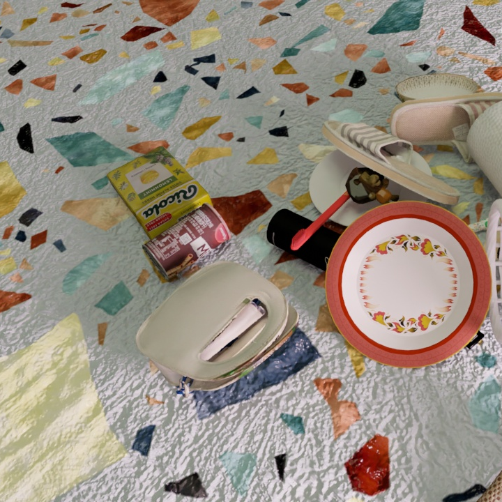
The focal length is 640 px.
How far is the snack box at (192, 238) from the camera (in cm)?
100.9
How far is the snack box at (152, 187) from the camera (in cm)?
111.1
